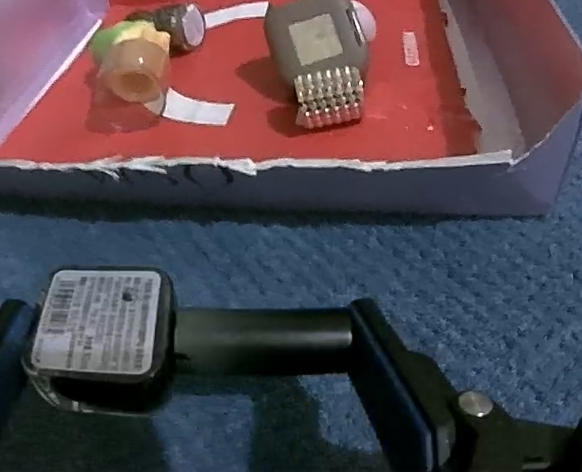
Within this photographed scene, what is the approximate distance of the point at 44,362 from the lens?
93 millimetres

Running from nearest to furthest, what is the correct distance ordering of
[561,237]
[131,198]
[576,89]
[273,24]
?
[576,89]
[561,237]
[131,198]
[273,24]

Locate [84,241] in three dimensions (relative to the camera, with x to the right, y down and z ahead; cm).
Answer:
(-9.0, 0.4, 19.9)

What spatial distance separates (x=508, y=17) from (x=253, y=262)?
0.174 m

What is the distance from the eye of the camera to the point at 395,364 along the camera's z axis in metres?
0.094

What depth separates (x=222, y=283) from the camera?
180mm

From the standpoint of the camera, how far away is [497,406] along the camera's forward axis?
79mm

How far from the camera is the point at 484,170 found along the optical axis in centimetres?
15.3

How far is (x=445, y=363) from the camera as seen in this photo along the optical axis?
0.496 feet

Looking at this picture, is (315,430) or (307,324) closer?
(307,324)

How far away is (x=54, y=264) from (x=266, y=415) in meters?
0.114

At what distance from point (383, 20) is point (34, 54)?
0.247 meters

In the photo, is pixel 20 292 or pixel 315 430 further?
pixel 20 292

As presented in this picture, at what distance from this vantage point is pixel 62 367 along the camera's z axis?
93 millimetres

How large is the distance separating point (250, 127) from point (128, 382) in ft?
0.534

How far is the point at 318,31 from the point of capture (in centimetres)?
22.6

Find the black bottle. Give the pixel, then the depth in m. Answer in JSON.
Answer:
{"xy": [153, 338], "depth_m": 0.102}

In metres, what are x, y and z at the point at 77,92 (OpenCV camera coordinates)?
(-0.134, -0.090, 0.275)
